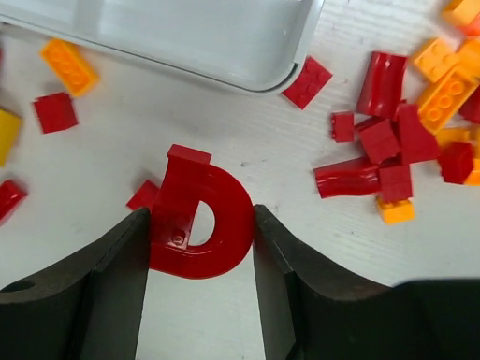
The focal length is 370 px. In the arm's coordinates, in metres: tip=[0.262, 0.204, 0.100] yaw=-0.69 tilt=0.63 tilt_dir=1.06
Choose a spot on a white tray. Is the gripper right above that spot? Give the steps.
White tray: at (223, 11)
Going straight down, the gripper lands at: (202, 214)
Offset right in the image ≈ 0.002 m
Offset up in the image ≈ 0.084 m
Image right, in the arm's axes = (cos(yaw), sin(yaw)) = (cos(-0.69), sin(-0.69)) = (0.771, -0.637)
Image up, in the arm's axes = (-sin(yaw), cos(yaw)) = (0.637, 0.771)
Move = offset right * image right + offset up * image up = 0.002 * (0.771, -0.637) + 0.084 * (0.637, 0.771) = (0.055, 0.063) m
New position = tip + move = (0.262, 0.204) + (0.055, 0.063) = (0.317, 0.267) m
Distance to move = sqrt(0.055^2 + 0.063^2) = 0.084 m
Lined up (within 0.02 m)? 0.084 >= 0.02, so no
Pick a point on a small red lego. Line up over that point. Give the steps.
Small red lego: at (313, 77)
Going straight down, the gripper lands at: (202, 214)
Offset right in the image ≈ 0.050 m
Offset up in the image ≈ 0.051 m
Image right, in the arm's axes = (cos(yaw), sin(yaw)) = (cos(-0.69), sin(-0.69)) = (0.771, -0.637)
Image up, in the arm's axes = (-sin(yaw), cos(yaw)) = (0.637, 0.771)
Move = offset right * image right + offset up * image up = 0.050 * (0.771, -0.637) + 0.051 * (0.637, 0.771) = (0.071, 0.007) m
New position = tip + move = (0.262, 0.204) + (0.071, 0.007) = (0.333, 0.211) m
Distance to move = sqrt(0.071^2 + 0.007^2) = 0.071 m
Lined up before moving (within 0.02 m)? 0.071 >= 0.02, so no
